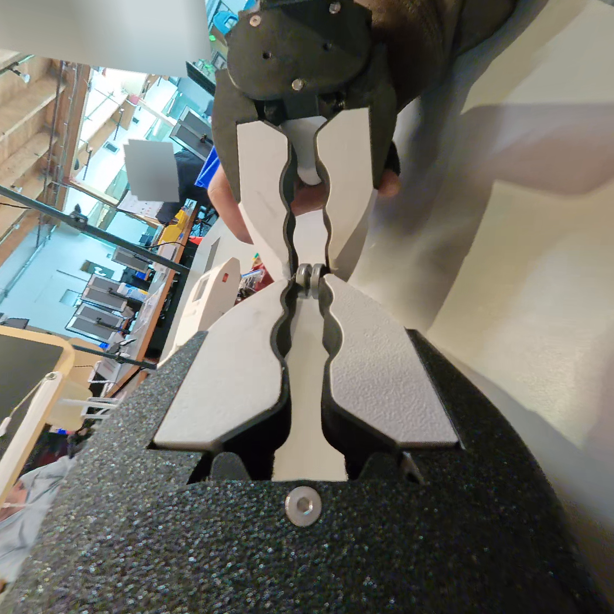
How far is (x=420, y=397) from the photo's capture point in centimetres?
7.3

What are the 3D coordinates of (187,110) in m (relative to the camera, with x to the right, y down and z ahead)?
(-0.701, -1.147, 1.723)

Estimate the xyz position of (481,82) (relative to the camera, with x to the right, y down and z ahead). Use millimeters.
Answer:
(121, -156, 206)

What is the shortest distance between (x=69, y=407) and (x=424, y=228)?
1.94 meters

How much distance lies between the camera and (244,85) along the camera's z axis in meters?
0.15

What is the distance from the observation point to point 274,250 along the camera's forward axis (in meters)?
0.14

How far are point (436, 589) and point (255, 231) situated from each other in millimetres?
138

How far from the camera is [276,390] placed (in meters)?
0.07

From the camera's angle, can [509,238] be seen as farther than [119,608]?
Yes

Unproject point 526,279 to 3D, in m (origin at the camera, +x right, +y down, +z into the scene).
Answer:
(0.099, -0.013, 0.134)

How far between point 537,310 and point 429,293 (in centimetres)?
5.5

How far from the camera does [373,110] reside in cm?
14.3

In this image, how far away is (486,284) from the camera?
148mm

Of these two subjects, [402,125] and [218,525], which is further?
[402,125]

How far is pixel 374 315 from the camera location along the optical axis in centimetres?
10.1

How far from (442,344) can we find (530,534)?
110mm

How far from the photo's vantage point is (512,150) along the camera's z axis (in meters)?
0.17

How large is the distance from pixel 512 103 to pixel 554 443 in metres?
0.19

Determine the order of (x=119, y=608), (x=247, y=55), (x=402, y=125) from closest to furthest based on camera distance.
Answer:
1. (x=119, y=608)
2. (x=247, y=55)
3. (x=402, y=125)

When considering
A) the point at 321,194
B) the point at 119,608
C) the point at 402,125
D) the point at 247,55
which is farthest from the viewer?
the point at 402,125

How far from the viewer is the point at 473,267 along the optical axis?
0.16 metres
